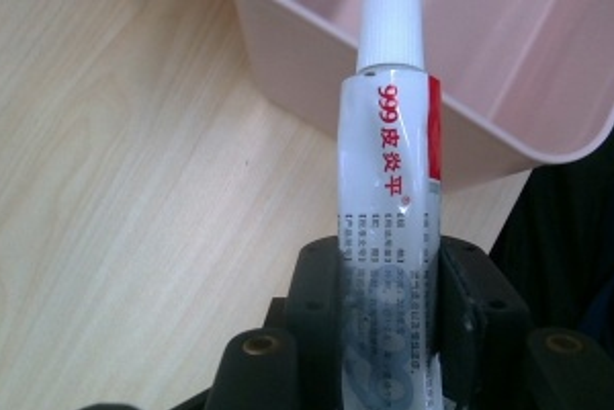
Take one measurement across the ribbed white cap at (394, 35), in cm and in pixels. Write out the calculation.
Real size ≈ 1.4 cm
Opposite edges: (361, 35), (422, 35)
Size in pixels = 422 − 361 = 61 px
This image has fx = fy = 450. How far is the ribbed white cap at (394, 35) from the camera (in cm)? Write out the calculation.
Distance from the camera = focal length × real size ÷ size in pixels = 450 × 1.4 ÷ 61 = 10.3 cm
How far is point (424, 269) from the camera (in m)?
0.096
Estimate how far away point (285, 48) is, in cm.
17.9
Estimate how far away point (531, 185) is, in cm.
37.6
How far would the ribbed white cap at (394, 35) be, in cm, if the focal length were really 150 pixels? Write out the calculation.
Distance from the camera = focal length × real size ÷ size in pixels = 150 × 1.4 ÷ 61 = 3.4 cm
